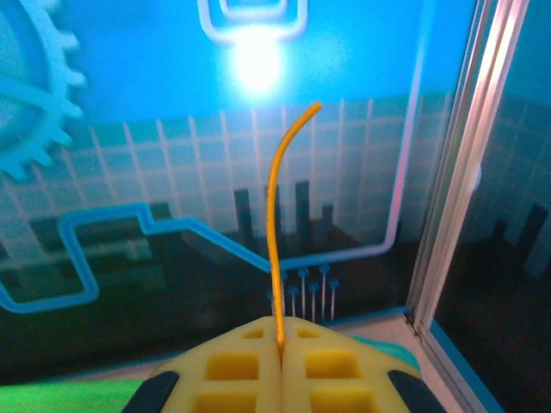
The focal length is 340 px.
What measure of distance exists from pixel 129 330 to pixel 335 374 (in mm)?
565

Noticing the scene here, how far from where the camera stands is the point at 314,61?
1.277ft

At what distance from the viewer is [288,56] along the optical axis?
381 mm

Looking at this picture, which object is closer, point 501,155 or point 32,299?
point 501,155

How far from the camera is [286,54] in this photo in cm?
37.9

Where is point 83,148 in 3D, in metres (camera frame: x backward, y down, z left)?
(-0.389, -0.072, 0.226)

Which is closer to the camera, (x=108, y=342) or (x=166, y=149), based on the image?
(x=166, y=149)

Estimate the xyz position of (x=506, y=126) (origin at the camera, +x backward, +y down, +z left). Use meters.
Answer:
(-0.410, -0.102, -0.283)

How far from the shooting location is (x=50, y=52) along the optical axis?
335 millimetres

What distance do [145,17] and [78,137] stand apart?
0.15 metres

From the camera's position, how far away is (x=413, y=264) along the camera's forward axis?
0.60m

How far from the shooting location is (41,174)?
1.296 ft

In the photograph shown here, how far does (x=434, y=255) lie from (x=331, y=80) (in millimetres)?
339

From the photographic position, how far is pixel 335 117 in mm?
430

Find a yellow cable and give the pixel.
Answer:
(272,215)

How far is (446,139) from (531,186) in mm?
122

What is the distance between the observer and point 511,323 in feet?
1.48
